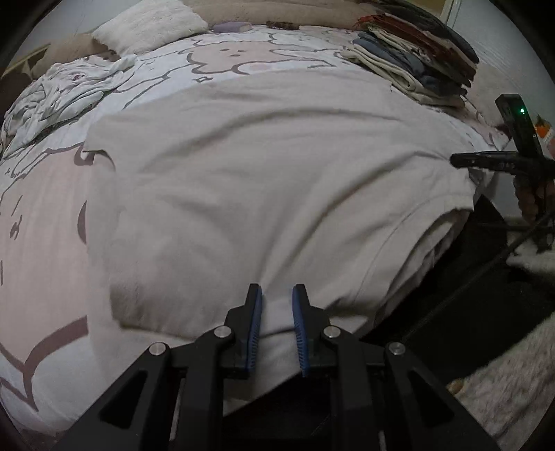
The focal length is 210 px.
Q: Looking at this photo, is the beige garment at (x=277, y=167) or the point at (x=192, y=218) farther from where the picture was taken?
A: beige garment at (x=277, y=167)
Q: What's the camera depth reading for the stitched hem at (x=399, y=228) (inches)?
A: 5.2
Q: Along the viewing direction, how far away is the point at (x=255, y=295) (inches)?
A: 3.9
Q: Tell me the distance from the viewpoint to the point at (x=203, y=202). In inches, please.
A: 4.9
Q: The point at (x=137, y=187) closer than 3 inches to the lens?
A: No.
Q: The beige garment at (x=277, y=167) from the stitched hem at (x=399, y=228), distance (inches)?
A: 3.8
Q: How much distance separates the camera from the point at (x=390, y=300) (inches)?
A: 5.0
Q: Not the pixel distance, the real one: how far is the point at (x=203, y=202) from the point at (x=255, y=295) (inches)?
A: 2.6
